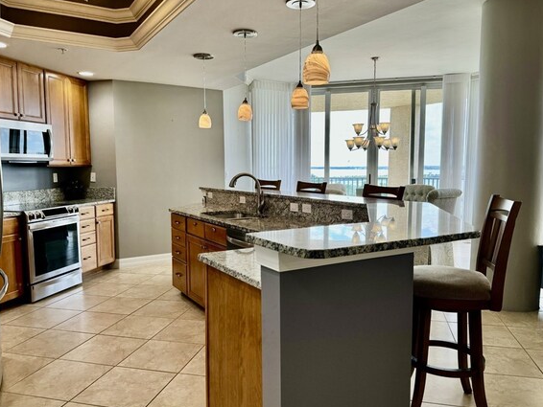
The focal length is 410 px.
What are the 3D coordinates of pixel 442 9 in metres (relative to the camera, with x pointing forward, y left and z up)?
(4.08, -1.69, 1.92)

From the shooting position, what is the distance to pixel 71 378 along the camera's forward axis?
259cm

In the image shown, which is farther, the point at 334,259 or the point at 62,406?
the point at 62,406

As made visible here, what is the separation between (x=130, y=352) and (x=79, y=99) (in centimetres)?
376

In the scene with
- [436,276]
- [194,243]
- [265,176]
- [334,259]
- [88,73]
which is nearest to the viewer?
[334,259]

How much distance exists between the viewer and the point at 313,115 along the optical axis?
25.7 ft

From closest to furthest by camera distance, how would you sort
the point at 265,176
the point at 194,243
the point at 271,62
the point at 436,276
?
the point at 436,276 < the point at 194,243 < the point at 271,62 < the point at 265,176

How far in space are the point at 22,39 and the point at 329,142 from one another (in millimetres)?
5254

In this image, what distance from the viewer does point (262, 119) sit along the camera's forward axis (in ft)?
24.7

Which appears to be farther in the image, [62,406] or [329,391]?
[62,406]

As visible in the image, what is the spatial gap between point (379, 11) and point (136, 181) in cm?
386

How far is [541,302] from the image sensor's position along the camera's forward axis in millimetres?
4030

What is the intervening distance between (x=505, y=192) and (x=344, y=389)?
114 inches

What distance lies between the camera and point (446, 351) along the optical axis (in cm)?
291

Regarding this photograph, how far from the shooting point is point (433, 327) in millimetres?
3389

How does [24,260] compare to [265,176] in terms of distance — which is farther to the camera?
[265,176]

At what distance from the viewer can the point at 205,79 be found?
5.59 meters

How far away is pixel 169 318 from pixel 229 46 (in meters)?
2.62

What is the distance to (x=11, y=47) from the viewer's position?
155 inches

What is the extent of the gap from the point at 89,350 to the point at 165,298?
1236 millimetres

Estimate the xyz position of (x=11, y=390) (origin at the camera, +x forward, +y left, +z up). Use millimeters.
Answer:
(2457, 1562, -1122)

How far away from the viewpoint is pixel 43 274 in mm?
4196

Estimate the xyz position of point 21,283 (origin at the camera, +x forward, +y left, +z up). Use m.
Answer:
(4.03, 2.45, -0.79)
